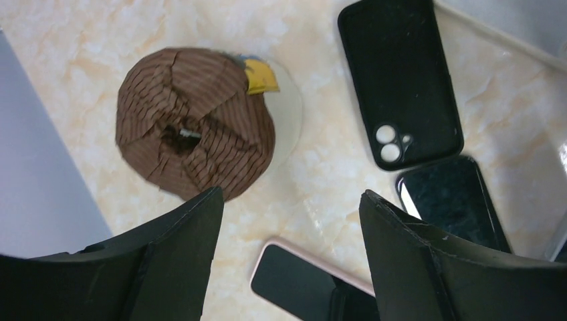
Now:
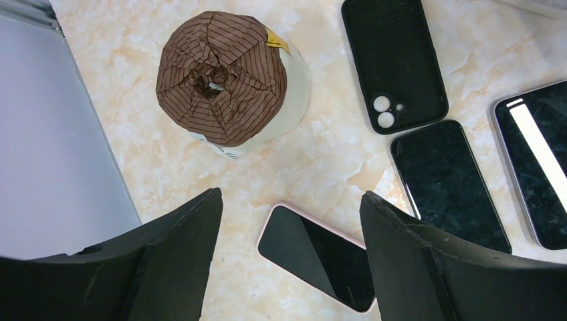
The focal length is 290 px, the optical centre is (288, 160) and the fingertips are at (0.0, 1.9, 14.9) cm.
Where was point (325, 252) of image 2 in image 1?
[322, 292]
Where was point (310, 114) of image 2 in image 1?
[303, 143]
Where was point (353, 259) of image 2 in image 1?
[354, 302]
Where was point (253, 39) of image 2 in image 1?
[230, 87]
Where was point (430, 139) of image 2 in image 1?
[441, 177]
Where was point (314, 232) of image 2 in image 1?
[311, 272]
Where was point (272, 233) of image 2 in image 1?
[265, 271]
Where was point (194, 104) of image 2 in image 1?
[163, 161]
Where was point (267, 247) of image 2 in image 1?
[260, 284]
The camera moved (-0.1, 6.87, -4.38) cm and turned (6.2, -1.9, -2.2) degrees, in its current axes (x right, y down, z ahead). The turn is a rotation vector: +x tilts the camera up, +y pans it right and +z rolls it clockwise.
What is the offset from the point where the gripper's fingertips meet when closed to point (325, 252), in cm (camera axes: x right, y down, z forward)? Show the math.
Same point in image 1: (322, 292)
Lens distortion: small
Without the rotation = (322, 292) rotated by (-6.2, 1.9, 2.2) degrees = (328, 334)
Parallax in y = 334 - 252 = 82 px
Pixels from centre = 334 - 160 = 174 px
Depth = (focal length * move down - pixels from centre * move ahead) / parallax = (290 * 6.87 - 174 * (-4.38)) / 82 = (1992.3 - (-762.12)) / 82 = 2754.42 / 82 = 33.6 cm
Right of the camera = (x - centre x) * depth / focal length = (325 - 288) * 33.6 / 290 = 4.3 cm
Down from the camera = (y - centre y) * depth / focal length = (252 - 160) * 33.6 / 290 = 10.7 cm
Offset = (right, down, depth) - fingertips = (4.3, 10.7, 33.6) - (0.0, 1.9, 14.9) = (4.3, 8.8, 18.7) cm
Between the fingers? no
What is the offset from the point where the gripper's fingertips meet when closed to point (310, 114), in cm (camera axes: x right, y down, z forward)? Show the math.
Same point in image 1: (303, 143)
Lens distortion: small
Without the rotation = (303, 143) rotated by (-6.2, 1.9, 2.2) degrees = (313, 175)
Parallax in y = 175 - 114 = 61 px
Pixels from centre = 175 - 160 = 15 px
Depth = (focal length * move down - pixels from centre * move ahead) / parallax = (290 * 6.87 - 15 * (-4.38)) / 61 = (1992.3 - (-65.7)) / 61 = 2058 / 61 = 33.7 cm
Right of the camera = (x - centre x) * depth / focal length = (310 - 288) * 33.7 / 290 = 2.6 cm
Down from the camera = (y - centre y) * depth / focal length = (114 - 160) * 33.7 / 290 = -5.3 cm
Offset = (right, down, depth) - fingertips = (2.6, -5.3, 33.7) - (0.0, 1.9, 14.9) = (2.6, -7.2, 18.8) cm
Between the fingers? no
